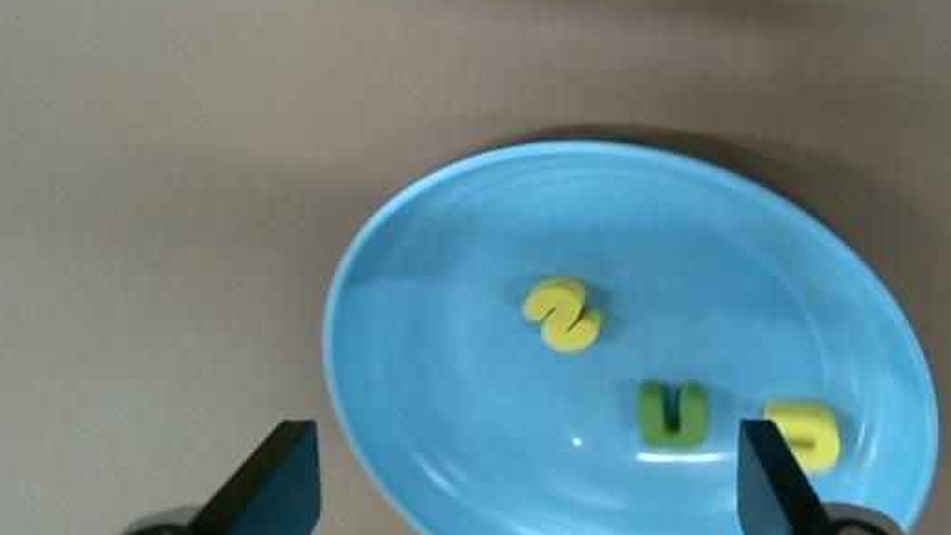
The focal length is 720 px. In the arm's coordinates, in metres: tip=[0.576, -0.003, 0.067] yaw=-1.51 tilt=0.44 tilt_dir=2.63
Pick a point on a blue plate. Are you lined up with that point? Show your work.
Blue plate: at (503, 442)
Going straight down, the gripper lands at: (600, 260)
Offset right in the image ≈ -0.037 m
Offset up in the image ≈ -0.085 m
Image right, in the arm's axes = (cos(yaw), sin(yaw)) = (cos(-1.51), sin(-1.51)) = (0.061, -0.998)
Image up, in the arm's axes = (-sin(yaw), cos(yaw)) = (0.998, 0.061)
Move = offset right · image right + offset up · image up = -0.037 · (0.061, -0.998) + (-0.085) · (0.998, 0.061) = (-0.087, 0.032) m
New position = tip + move = (0.576, -0.003) + (-0.087, 0.032) = (0.489, 0.029) m
Length of the move = √((-0.087)² + 0.032²) = 0.093 m
Lined up (within 0.02 m)? 0.093 ≥ 0.02, so no
